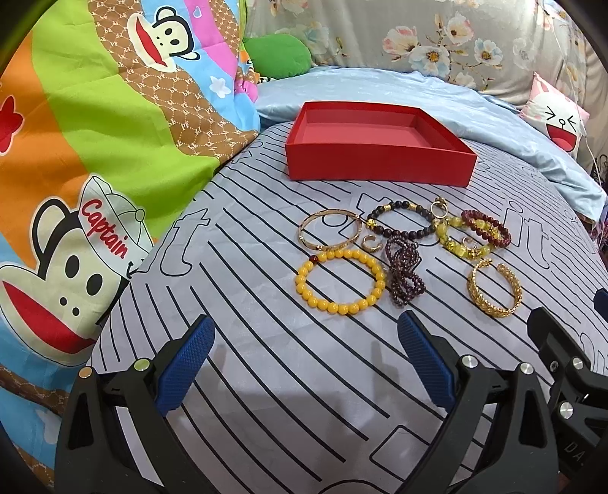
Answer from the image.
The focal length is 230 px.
1. How far away does the wide gold cuff sit from the point where this was shot? Answer in inches. Reply in plain English.
The depth of the wide gold cuff is 5.9 inches.
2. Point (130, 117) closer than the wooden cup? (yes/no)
I can't tell, because I don't see any wooden cup.
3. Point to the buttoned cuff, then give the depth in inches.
I'd need a view that shows the buttoned cuff, and this one doesn't.
4. For the log: distance between point (319, 193) and the empty red box seen at (376, 167)? Answer in inches. Reply in plain English.
The straight-line distance between point (319, 193) and the empty red box seen at (376, 167) is 2.9 inches.
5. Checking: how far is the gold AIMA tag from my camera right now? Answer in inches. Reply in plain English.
There isn't a gold AIMA tag in this view.
